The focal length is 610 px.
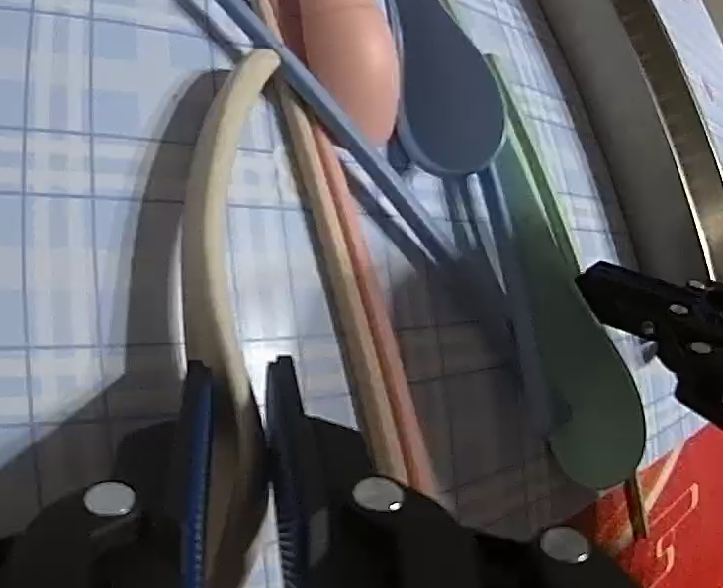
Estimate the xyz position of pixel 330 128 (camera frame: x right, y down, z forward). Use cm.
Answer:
(-0.8, -4.7, 16.8)

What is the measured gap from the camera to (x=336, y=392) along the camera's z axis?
160 mm

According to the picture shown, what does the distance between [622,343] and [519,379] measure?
0.087m

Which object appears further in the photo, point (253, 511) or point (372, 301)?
point (372, 301)

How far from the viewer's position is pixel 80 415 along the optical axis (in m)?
0.117

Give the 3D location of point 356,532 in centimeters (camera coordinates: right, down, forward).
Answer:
(0.0, 3.1, 7.5)

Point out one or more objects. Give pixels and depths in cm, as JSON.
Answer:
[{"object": "cream spoon", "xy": [209, 191], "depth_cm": 13.2}, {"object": "green spoon", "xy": [579, 371], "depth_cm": 20.9}]

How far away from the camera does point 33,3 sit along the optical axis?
0.125 m

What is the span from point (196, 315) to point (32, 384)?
0.038 m

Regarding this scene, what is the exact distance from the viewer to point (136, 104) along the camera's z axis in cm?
13.9

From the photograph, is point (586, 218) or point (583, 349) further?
point (586, 218)

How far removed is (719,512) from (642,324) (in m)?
0.226

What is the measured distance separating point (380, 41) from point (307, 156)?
4.5cm

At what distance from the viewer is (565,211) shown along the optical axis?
0.256 metres

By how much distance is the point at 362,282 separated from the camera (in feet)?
0.547

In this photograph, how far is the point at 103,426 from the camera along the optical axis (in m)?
0.119

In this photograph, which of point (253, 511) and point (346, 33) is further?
point (346, 33)

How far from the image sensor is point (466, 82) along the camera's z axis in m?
0.185
